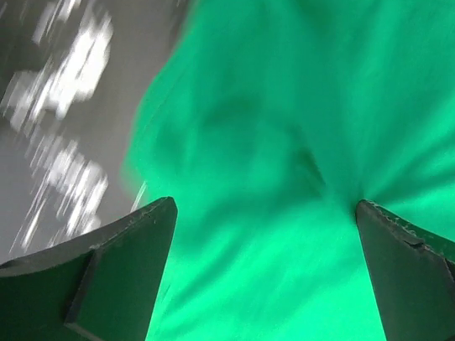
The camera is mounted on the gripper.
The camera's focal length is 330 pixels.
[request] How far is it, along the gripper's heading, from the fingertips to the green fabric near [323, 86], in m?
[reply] 0.035 m.
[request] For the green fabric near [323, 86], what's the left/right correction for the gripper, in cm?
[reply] 2.5 cm to the right.
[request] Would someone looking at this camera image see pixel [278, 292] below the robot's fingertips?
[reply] Yes.
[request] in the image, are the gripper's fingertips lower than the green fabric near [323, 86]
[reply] Yes.
